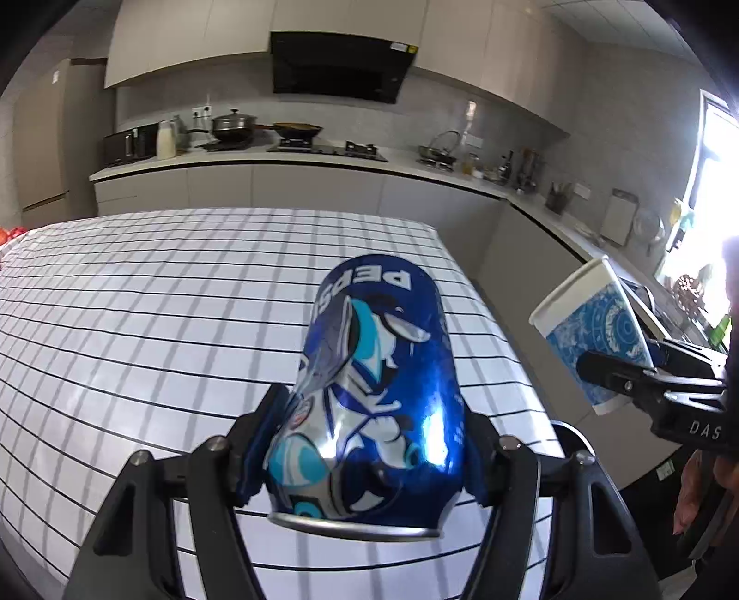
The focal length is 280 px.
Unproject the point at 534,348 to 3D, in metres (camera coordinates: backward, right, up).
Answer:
(-1.402, 0.998, -0.193)

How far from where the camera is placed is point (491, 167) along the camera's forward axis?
1.864 meters

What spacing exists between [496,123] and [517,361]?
2276 millimetres

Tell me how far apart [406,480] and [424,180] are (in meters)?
1.728

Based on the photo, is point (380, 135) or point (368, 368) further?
point (380, 135)

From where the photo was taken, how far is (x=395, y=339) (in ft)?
0.309

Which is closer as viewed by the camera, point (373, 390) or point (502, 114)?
point (373, 390)

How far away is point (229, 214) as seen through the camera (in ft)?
1.660

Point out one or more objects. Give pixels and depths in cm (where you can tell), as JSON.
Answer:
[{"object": "checked tablecloth", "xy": [139, 296], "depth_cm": 28.7}, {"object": "blue Pepsi can", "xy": [374, 393], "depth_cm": 8.1}, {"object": "window", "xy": [718, 194]}]

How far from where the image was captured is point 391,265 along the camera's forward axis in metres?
0.121

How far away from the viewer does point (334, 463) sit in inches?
2.64

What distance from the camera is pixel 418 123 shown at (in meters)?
1.710

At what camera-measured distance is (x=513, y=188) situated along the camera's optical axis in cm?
196.4

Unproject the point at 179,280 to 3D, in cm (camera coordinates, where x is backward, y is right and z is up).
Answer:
(-32.3, -24.3, 4.6)

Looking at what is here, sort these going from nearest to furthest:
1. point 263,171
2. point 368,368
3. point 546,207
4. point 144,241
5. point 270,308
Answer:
point 368,368
point 270,308
point 144,241
point 263,171
point 546,207

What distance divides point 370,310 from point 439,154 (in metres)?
1.961

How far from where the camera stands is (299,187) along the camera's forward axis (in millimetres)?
1484

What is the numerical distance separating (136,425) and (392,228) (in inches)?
20.62
